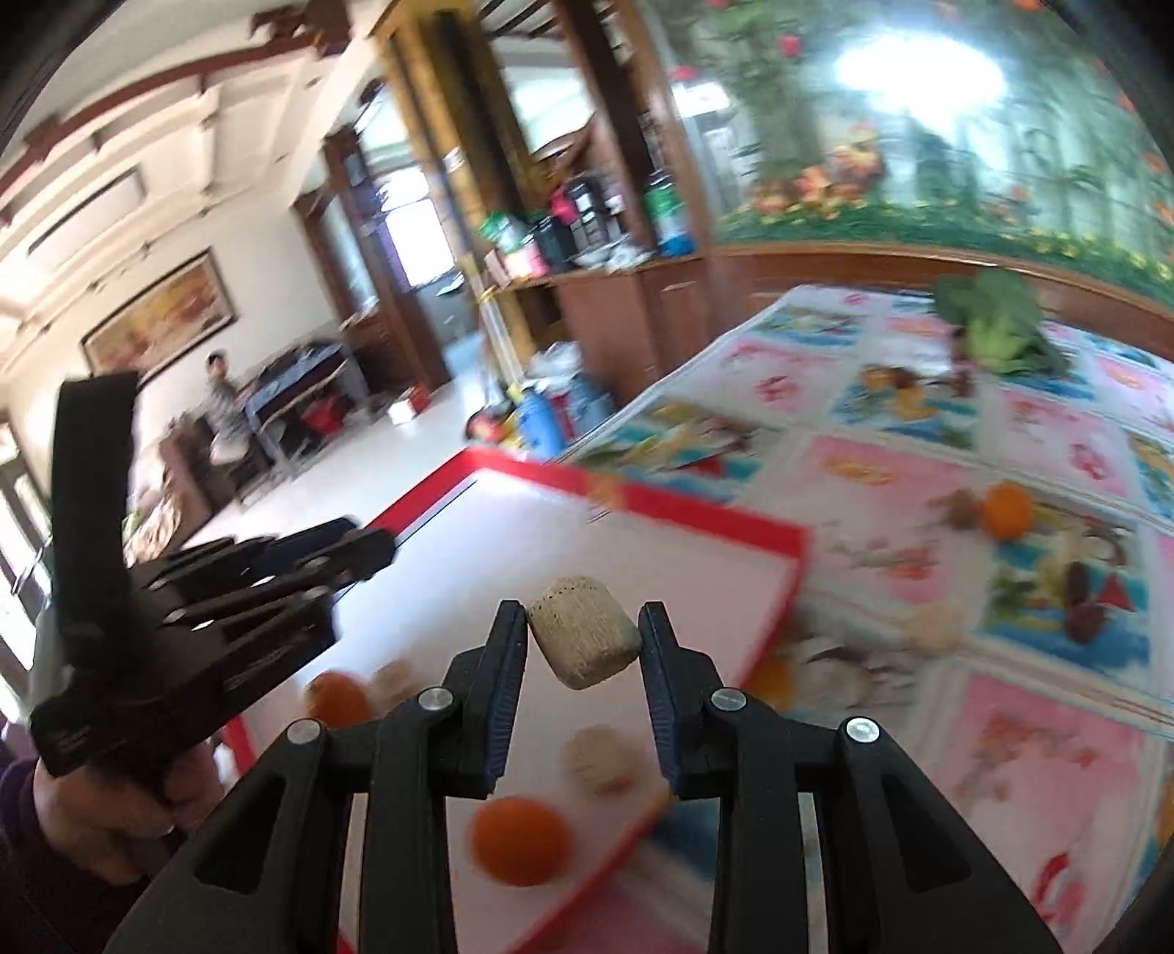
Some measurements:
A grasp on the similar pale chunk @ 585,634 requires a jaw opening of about 2.3 centimeters.
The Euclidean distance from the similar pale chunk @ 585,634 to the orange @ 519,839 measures 7.2 centimeters.
